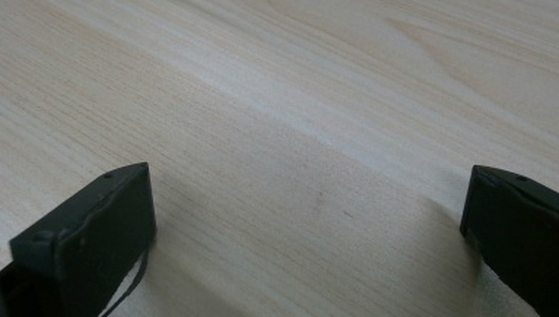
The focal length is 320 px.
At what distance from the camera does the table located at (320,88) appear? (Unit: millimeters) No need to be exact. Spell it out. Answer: one hundred twenty-two millimetres
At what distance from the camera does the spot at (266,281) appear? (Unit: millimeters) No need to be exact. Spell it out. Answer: ninety-two millimetres
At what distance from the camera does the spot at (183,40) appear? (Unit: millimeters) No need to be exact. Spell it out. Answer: one hundred thirty-three millimetres
